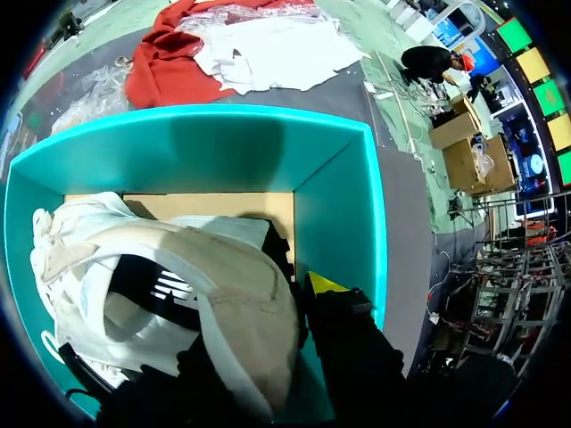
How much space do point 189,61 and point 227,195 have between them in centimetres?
144.4

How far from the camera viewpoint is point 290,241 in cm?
20.8

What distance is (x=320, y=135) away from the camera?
3.74 inches

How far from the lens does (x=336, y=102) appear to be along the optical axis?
122.3cm

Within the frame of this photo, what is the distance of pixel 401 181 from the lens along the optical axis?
28.0 cm

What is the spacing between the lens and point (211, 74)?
97.9cm

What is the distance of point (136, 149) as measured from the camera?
0.083 metres

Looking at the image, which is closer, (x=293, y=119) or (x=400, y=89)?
(x=293, y=119)

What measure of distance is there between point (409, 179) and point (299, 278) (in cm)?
26.0

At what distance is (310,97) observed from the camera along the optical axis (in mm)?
1169

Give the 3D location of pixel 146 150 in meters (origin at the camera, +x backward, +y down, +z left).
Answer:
(-0.086, -0.033, 0.084)

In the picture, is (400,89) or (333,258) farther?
(400,89)

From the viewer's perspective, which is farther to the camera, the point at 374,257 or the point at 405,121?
the point at 405,121

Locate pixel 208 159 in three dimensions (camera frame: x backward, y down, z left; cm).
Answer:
(-11.2, -3.0, 5.1)

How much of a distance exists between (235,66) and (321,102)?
2.157 feet

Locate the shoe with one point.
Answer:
[240, 276]

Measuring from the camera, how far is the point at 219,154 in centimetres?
10.7

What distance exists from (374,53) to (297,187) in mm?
2501
